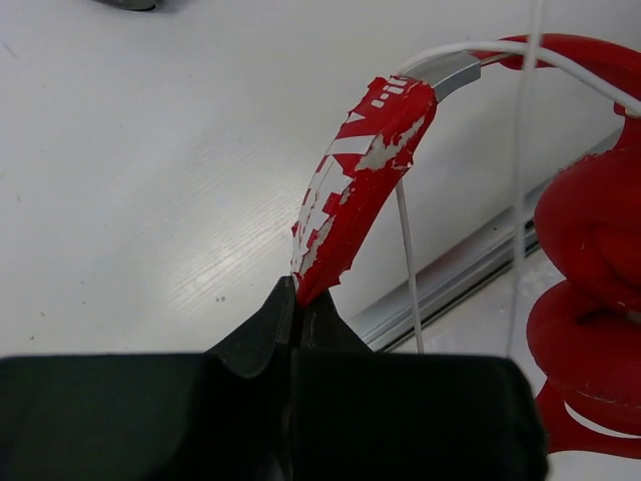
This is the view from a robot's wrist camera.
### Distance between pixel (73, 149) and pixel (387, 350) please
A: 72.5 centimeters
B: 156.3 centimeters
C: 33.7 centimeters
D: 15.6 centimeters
C

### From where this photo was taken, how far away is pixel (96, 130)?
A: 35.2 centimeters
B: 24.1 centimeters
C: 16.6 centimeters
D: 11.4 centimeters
A

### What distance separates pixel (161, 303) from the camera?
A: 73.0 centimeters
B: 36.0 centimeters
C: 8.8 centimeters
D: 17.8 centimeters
B

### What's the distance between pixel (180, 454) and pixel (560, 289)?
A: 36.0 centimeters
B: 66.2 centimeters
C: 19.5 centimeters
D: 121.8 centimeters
C

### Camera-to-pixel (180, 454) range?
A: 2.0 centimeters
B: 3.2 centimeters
B

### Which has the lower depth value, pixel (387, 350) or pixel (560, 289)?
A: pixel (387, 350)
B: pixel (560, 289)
B

